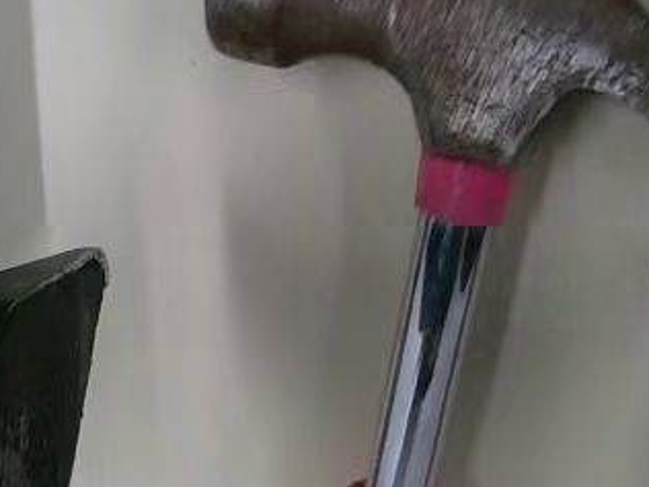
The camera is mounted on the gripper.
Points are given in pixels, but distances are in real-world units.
- d(the spot at pixel 97,155, the spot at pixel 491,60): 6.2 cm.
- d(the spot at pixel 339,192, the spot at pixel 471,190): 2.3 cm.
- d(the spot at pixel 239,188, the spot at pixel 144,222): 1.6 cm.
